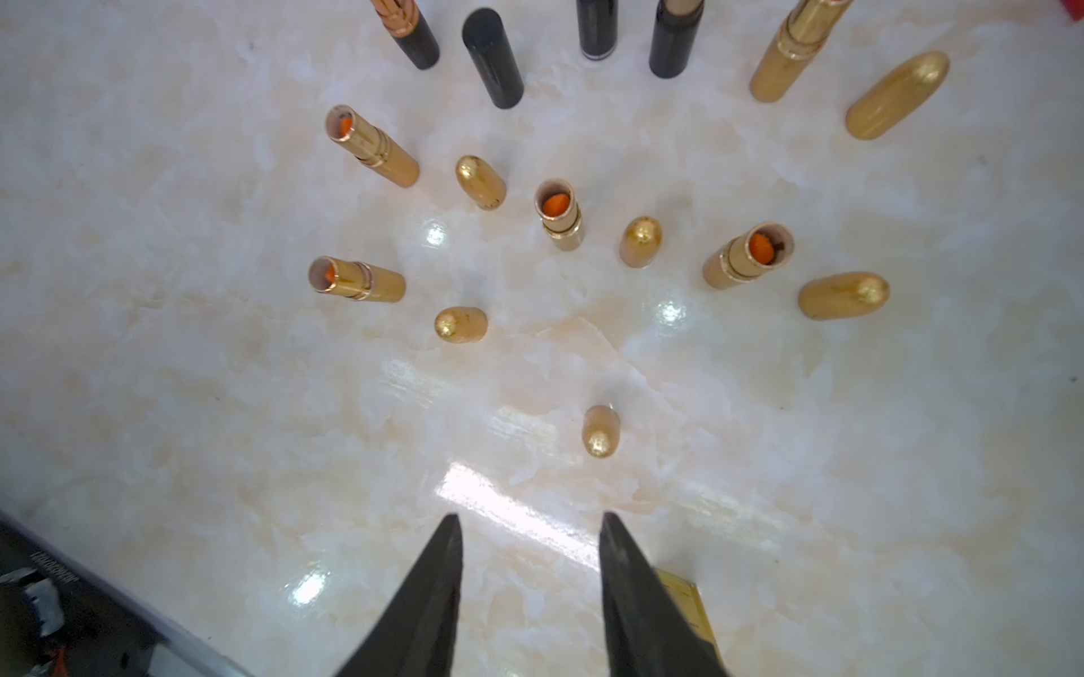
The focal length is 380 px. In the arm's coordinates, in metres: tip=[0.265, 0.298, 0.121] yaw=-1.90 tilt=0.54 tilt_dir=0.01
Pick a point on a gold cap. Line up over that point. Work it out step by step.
Gold cap: at (601, 431)
Where the gripper would land: (571, 437)
Offset right in the image ≈ 0.017 m
Offset up in the image ≈ 0.010 m
Image right, in the arm's axes = (cos(yaw), sin(yaw)) = (cos(-1.90), sin(-1.90)) = (-0.323, -0.946)
Image up, in the arm's axes = (-sin(yaw), cos(yaw)) = (0.946, -0.323)
Move = offset right × image right + offset up × image up = 0.017 × (-0.323, -0.946) + 0.010 × (0.946, -0.323) = (0.004, -0.019) m
Goal = tip + move = (0.265, 0.298) + (0.004, -0.019) = (0.269, 0.279) m
Distance to move = √(0.004² + (-0.019)²) = 0.019 m
Lined up before the move (within 0.02 m)? 0.019 < 0.02, so yes
